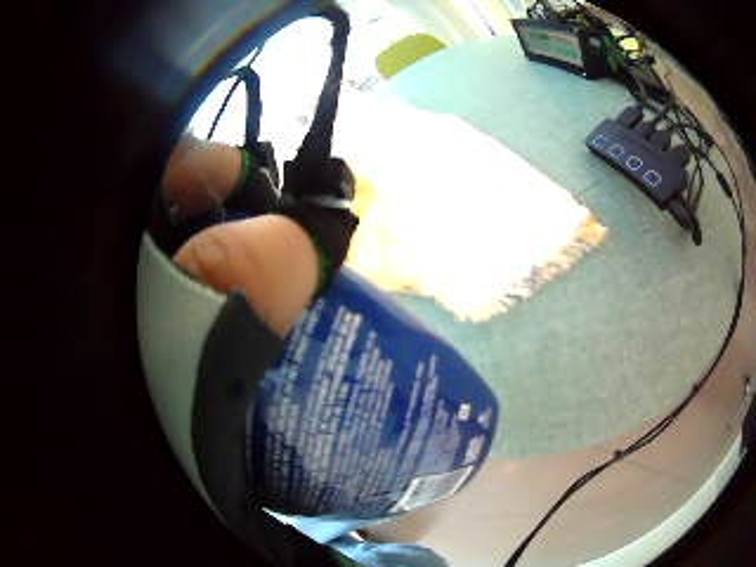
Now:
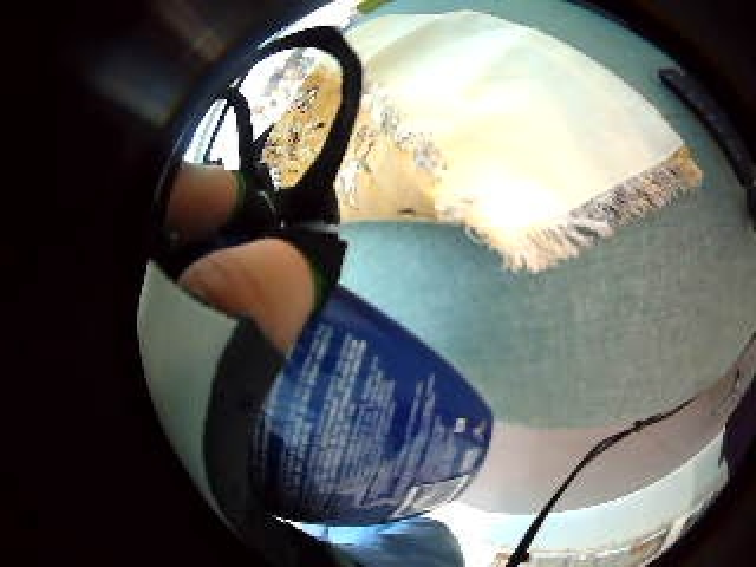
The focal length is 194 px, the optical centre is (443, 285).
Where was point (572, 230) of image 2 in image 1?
[502, 297]
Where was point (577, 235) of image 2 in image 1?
[505, 299]
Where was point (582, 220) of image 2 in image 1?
[509, 290]
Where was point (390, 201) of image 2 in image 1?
[395, 282]
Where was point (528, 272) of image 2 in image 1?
[479, 326]
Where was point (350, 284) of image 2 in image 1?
hidden
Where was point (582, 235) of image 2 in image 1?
[509, 299]
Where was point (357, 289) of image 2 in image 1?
hidden
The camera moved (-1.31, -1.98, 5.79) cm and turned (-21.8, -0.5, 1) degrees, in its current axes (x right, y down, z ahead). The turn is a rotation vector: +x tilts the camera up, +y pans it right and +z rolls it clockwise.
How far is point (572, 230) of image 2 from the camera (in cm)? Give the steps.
Match in image 1: (502, 297)
Lens distortion: too large to triangulate
Depth ≈ 7.1 cm
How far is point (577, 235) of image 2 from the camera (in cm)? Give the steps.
Match in image 1: (505, 299)
Lens distortion: too large to triangulate
Depth ≈ 7.0 cm
